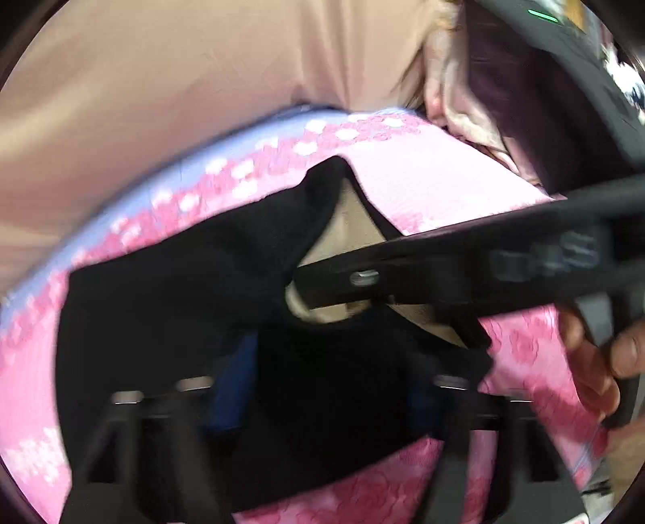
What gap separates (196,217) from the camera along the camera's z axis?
0.27m

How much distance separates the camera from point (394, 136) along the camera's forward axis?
1.223 feet

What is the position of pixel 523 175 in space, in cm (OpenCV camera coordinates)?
(37.1, -17.3, 32.6)

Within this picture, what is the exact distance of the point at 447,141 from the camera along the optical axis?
369 millimetres

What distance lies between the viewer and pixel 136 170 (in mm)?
305

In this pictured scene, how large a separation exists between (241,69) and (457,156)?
0.36m

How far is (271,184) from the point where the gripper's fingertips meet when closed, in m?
0.23

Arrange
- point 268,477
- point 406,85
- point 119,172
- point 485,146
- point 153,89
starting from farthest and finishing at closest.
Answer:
point 406,85 → point 485,146 → point 119,172 → point 153,89 → point 268,477

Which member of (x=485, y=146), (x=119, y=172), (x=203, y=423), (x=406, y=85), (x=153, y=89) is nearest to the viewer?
(x=203, y=423)

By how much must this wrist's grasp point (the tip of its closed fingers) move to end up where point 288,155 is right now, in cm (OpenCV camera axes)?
(-5.1, -20.4, 21.0)

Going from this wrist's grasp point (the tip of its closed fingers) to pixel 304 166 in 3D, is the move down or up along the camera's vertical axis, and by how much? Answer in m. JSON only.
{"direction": "up", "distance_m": 0.174}

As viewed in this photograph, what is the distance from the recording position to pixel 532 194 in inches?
10.73

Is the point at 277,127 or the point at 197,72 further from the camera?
the point at 277,127

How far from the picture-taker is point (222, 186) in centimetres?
30.3

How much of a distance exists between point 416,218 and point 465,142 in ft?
0.94

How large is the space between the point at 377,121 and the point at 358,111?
0.171 feet

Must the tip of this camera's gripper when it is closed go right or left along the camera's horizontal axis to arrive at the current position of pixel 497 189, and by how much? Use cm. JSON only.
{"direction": "right", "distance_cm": 24.5}

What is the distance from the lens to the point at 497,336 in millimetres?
152

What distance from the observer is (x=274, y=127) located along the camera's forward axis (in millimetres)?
406

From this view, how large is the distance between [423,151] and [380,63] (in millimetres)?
218

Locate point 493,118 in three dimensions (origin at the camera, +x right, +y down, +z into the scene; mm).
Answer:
(322, -285, 325)

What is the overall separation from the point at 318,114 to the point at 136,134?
33.8 cm

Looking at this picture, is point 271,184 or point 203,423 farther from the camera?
point 271,184

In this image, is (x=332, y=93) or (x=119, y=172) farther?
(x=332, y=93)

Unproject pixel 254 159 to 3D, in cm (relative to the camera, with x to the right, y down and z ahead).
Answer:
(-10.3, -16.7, 34.2)

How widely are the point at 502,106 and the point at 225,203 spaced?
0.50 metres

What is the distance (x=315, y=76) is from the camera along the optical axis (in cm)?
35.1
